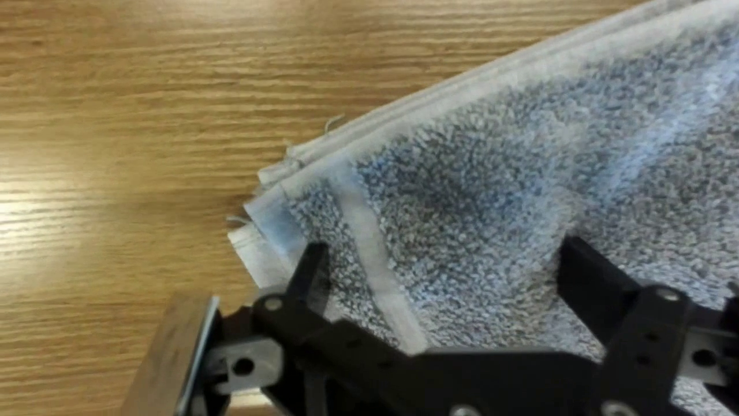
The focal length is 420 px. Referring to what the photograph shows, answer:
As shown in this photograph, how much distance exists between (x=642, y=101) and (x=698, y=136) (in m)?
0.024

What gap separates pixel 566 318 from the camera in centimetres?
16.5

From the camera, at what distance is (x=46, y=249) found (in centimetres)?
15.8

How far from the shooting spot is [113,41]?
5.40 inches

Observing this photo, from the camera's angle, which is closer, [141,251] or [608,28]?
[608,28]

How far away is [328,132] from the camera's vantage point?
0.147 m

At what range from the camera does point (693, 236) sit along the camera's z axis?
0.507 ft

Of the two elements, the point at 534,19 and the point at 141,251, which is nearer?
the point at 534,19

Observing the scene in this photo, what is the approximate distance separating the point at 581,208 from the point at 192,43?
0.476 ft

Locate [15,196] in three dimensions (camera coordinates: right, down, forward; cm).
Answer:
(-12.7, -0.5, 15.2)

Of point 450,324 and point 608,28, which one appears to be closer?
point 608,28

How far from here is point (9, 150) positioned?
147 mm

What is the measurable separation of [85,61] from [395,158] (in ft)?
0.351

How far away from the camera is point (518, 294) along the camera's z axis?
162mm

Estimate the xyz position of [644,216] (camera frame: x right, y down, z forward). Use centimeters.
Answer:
(9.9, 0.2, 15.3)

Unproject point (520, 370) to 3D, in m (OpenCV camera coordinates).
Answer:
(0.031, 0.034, 0.089)

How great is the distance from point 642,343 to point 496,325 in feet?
0.267

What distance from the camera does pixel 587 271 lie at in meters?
0.137

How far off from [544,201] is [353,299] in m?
0.079

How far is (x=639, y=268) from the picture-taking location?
0.522 ft

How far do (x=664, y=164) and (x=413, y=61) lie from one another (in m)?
0.094
